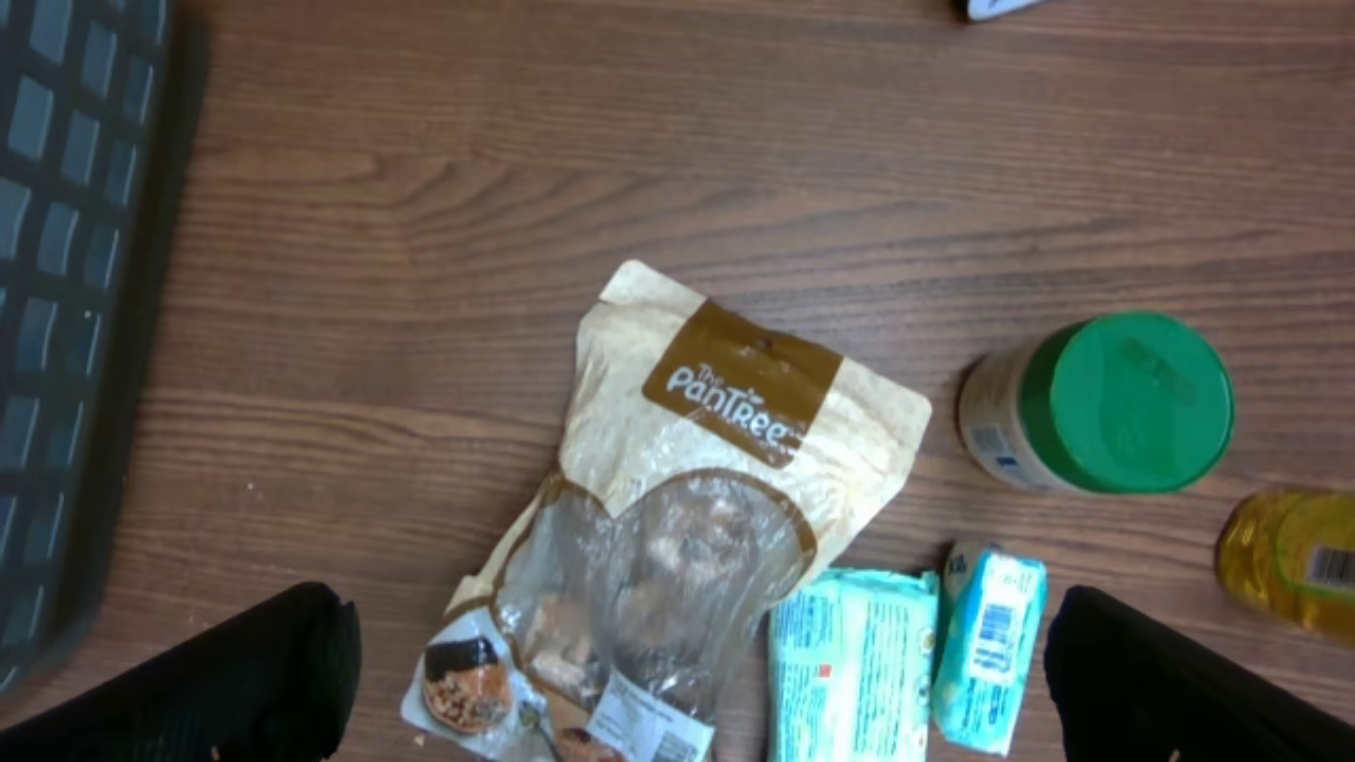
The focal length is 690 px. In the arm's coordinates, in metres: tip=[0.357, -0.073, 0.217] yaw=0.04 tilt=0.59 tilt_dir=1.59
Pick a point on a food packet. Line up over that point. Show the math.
Food packet: pixel (854, 625)
Where the gripper would land: (667, 528)
Gap right in the image ~ 0.079 m
Gap up in the image ~ -0.040 m
Image right, in the arm's axes = (cos(yaw), sin(yaw)) = (cos(0.04), sin(0.04)) = (0.999, 0.040)
Image up, in the arm's axes = (-sin(yaw), cos(yaw)) = (-0.040, 0.999)
Move = gap right * image right + gap up * image up = 0.079 * (0.999, 0.040) + (-0.040) * (-0.040, 0.999) = (0.081, -0.037) m
New position = tip + move = (0.357, -0.073) + (0.081, -0.037) = (0.438, -0.110) m
Length of the move = sqrt(0.081**2 + (-0.037)**2) = 0.089 m
Already lined up (within 0.02 m)? 0.089 >= 0.02, so no
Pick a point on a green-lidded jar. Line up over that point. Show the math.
Green-lidded jar: pixel (1097, 405)
Where the gripper would land: (667, 528)
Gap right in the image ~ 0.151 m
Gap up in the image ~ 0.048 m
Image right, in the arm's axes = (cos(yaw), sin(yaw)) = (cos(0.04), sin(0.04)) = (0.999, 0.040)
Image up, in the arm's axes = (-sin(yaw), cos(yaw)) = (-0.040, 0.999)
Move = gap right * image right + gap up * image up = 0.151 * (0.999, 0.040) + 0.048 * (-0.040, 0.999) = (0.149, 0.054) m
New position = tip + move = (0.357, -0.073) + (0.149, 0.054) = (0.506, -0.019) m
Length of the move = sqrt(0.149**2 + 0.054**2) = 0.158 m
Already lined up (within 0.02 m)? 0.158 >= 0.02, so no
